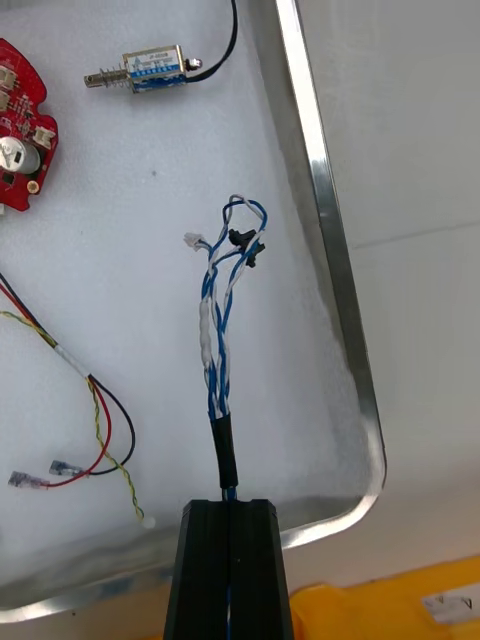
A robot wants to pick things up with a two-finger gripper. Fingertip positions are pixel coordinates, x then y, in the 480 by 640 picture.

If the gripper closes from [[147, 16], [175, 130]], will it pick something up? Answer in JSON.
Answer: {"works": true}

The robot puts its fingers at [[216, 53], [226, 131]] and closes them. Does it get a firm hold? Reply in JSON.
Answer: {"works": false, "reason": "slips"}

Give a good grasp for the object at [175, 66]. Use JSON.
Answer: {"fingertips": [[152, 38], [161, 111]]}

